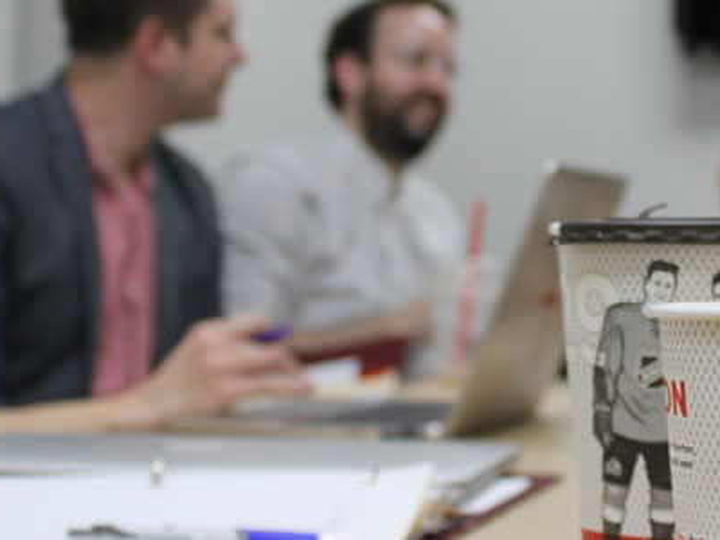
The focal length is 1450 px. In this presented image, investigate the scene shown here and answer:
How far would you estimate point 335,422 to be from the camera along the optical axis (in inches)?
42.5

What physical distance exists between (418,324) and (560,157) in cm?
168

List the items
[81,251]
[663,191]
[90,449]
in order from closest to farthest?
[90,449], [81,251], [663,191]

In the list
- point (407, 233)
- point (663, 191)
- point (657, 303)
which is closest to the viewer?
point (657, 303)

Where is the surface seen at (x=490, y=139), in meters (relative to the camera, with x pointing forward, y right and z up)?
(3.62, 0.33, 0.33)

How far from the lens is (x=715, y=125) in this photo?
3417 mm

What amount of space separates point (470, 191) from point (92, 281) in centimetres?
209

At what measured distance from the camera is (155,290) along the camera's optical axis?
1.78 metres

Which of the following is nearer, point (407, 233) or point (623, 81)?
point (407, 233)

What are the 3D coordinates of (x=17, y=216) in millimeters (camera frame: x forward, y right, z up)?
(1598, -369, 57)

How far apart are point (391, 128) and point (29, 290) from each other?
4.87 ft

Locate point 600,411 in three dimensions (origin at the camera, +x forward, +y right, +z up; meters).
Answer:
(0.52, 0.09, -0.05)

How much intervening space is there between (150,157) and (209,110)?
0.18m

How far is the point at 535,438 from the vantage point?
106 cm

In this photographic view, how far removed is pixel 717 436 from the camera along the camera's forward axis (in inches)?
17.0

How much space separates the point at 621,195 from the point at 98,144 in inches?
39.2

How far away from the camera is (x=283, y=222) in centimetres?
264

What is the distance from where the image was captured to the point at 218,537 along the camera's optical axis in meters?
0.57

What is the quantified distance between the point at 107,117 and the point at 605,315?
1.42 metres

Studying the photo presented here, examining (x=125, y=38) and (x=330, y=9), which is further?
(x=330, y=9)

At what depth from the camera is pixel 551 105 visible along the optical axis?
355 centimetres

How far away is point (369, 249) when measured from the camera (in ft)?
9.08
